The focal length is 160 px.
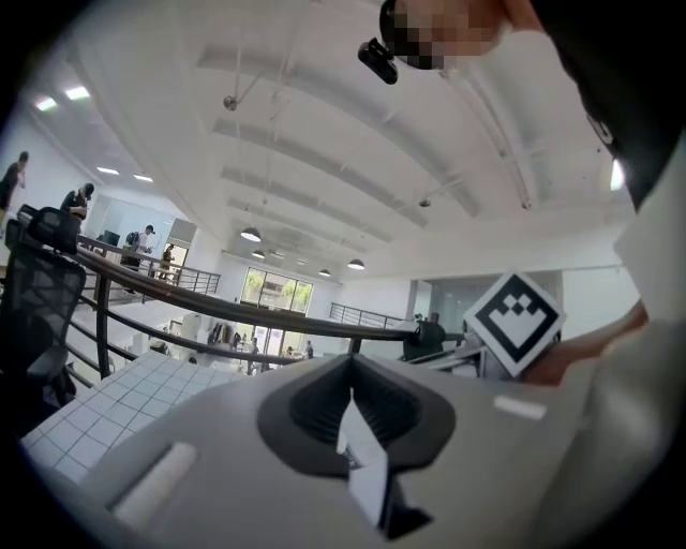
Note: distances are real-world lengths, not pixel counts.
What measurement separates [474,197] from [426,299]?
3.194 metres

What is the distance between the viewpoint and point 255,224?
5.236 metres

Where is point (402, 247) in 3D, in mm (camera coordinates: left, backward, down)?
(-1778, -4987, -902)

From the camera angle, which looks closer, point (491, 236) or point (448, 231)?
point (491, 236)

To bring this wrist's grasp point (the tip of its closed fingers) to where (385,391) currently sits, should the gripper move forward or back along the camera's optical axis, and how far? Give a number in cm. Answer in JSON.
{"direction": "back", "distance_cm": 4.2}

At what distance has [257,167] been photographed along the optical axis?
3.154 m

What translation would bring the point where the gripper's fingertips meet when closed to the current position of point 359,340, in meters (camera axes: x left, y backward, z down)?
(-0.063, -0.772, 0.320)

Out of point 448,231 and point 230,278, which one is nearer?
point 448,231

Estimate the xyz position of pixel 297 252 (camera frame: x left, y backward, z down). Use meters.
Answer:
(1.944, -6.123, -0.889)

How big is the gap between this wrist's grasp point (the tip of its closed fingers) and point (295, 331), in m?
0.713

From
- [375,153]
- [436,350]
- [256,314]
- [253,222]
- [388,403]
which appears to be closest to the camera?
[388,403]

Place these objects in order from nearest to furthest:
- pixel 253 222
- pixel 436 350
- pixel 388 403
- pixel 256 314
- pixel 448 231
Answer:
pixel 388 403, pixel 256 314, pixel 436 350, pixel 448 231, pixel 253 222

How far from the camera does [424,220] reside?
4107 mm

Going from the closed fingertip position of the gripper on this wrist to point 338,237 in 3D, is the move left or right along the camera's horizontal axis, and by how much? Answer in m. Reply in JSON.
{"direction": "left", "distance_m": 0.332}

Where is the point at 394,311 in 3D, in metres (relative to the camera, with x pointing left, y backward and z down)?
(-1.440, -4.684, 1.096)

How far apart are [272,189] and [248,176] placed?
756 millimetres

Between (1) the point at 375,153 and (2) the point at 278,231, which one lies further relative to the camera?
(2) the point at 278,231

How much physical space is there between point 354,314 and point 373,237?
2.737 meters

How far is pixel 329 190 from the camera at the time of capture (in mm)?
3717

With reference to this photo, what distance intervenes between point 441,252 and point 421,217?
1087mm

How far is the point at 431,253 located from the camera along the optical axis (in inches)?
162.45

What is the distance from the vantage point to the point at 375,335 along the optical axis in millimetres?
909

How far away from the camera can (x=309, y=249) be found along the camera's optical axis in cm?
626.4

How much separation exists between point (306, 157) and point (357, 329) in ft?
10.960

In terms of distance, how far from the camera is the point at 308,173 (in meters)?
3.234

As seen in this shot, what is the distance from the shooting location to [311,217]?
15.724ft

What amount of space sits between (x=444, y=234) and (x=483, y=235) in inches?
41.44
